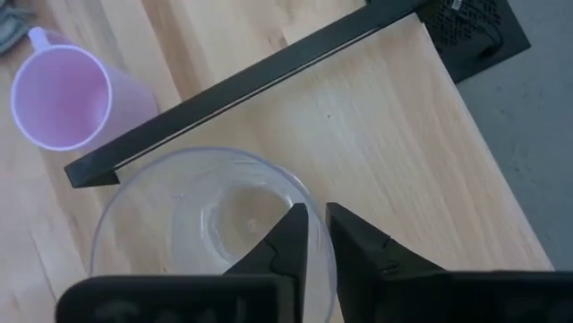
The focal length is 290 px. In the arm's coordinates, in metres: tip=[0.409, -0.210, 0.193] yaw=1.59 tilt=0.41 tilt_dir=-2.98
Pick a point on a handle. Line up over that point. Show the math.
Handle: at (37, 34)
Spot straight below the gripper: (311, 201)
Error right in the picture ≈ -0.233 m
Error up in the picture ≈ 0.135 m
Picture right, in the arm's axes = (cos(yaw), sin(yaw)) = (cos(1.59), sin(1.59)) = (-0.019, 1.000)
Picture up, in the arm's axes = (-sin(yaw), cos(yaw)) = (-1.000, -0.019)
Move = error right × picture right + error up × picture up = -0.233 × (-0.019, 1.000) + 0.135 × (-1.000, -0.019) = (-0.131, -0.236) m
New position = tip + move = (0.409, -0.210) + (-0.131, -0.236) = (0.278, -0.446) m
Length of the move = √((-0.131)² + (-0.236)²) = 0.270 m
Already lined up (within 0.02 m)? 0.270 ≥ 0.02, so no
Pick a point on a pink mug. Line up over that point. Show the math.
Pink mug: at (81, 102)
Spot straight below the gripper: (311, 201)
Error right in the picture ≈ -0.233 m
Error up in the picture ≈ 0.088 m
Picture right, in the arm's axes = (cos(yaw), sin(yaw)) = (cos(1.59), sin(1.59)) = (-0.019, 1.000)
Picture up, in the arm's axes = (-sin(yaw), cos(yaw)) = (-1.000, -0.019)
Move = error right × picture right + error up × picture up = -0.233 × (-0.019, 1.000) + 0.088 × (-1.000, -0.019) = (-0.084, -0.235) m
New position = tip + move = (0.409, -0.210) + (-0.084, -0.235) = (0.325, -0.445) m
Length of the move = √((-0.084)² + (-0.235)²) = 0.250 m
Already lined up (within 0.02 m)? 0.250 ≥ 0.02, so no
